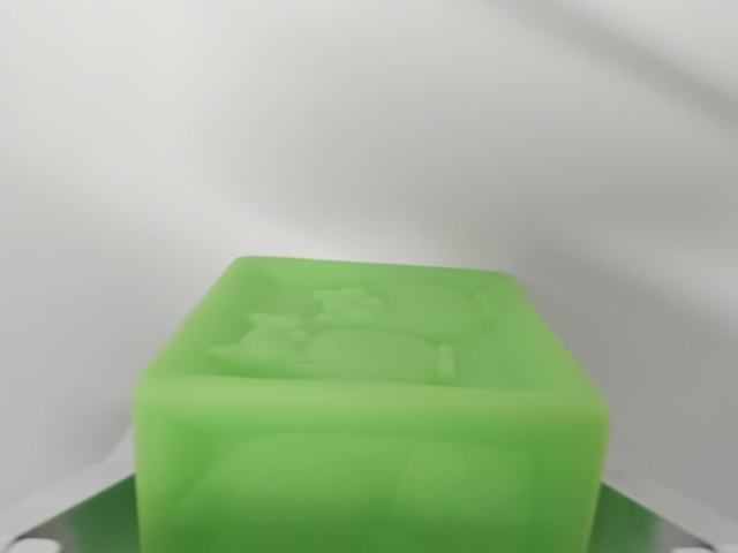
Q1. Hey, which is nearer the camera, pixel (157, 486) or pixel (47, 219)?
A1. Pixel (157, 486).

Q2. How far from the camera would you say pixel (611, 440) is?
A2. 12.1 cm.

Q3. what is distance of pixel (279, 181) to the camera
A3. 10.6 cm.

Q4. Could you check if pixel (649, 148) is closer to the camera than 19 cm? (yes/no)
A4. Yes.

